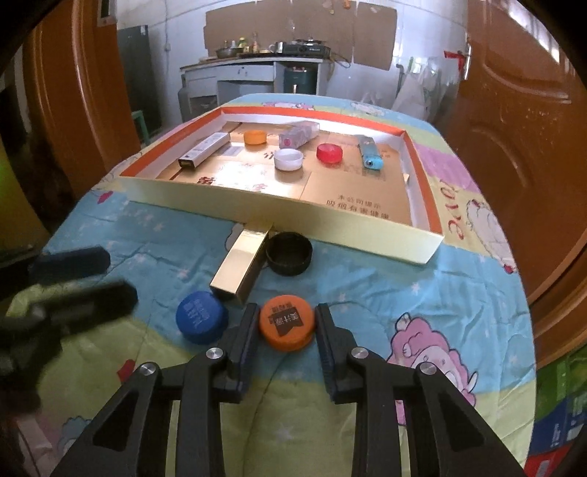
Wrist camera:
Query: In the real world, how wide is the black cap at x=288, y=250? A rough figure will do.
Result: ~3 cm
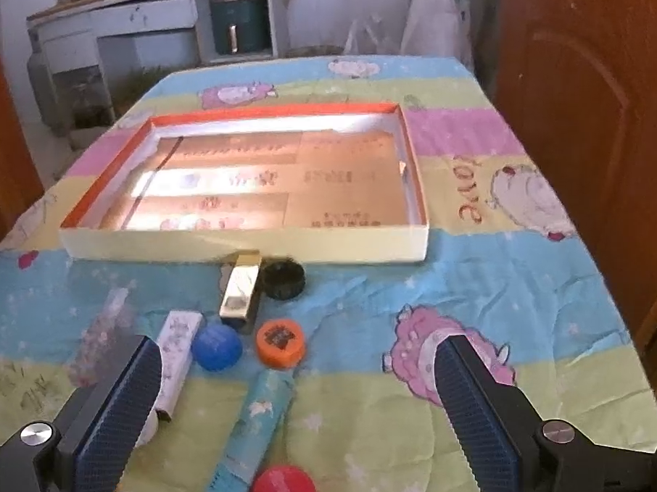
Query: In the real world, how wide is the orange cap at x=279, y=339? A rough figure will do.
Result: ~3 cm
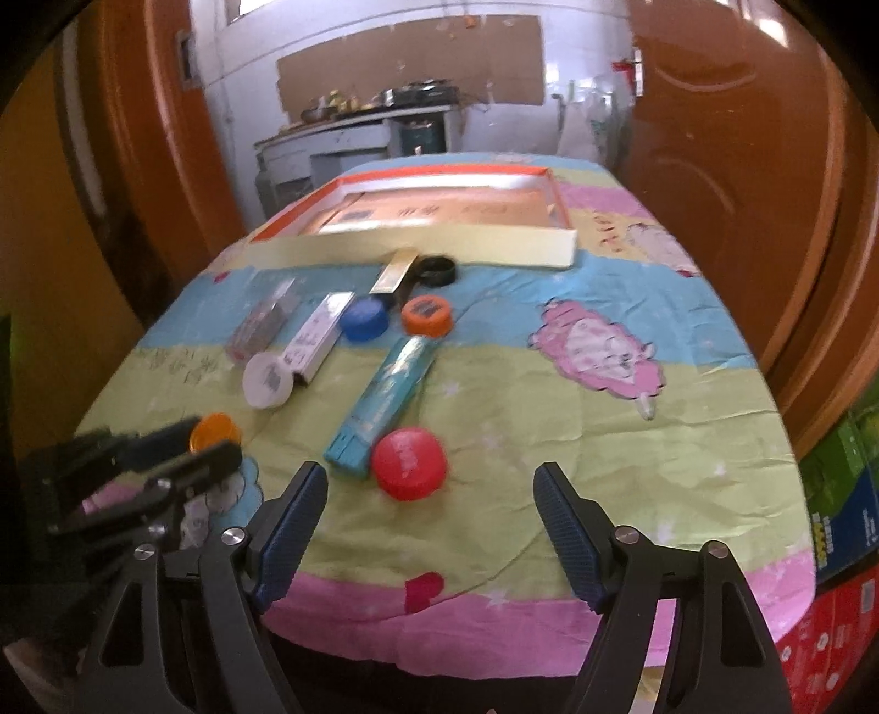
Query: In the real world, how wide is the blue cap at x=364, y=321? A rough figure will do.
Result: ~3 cm
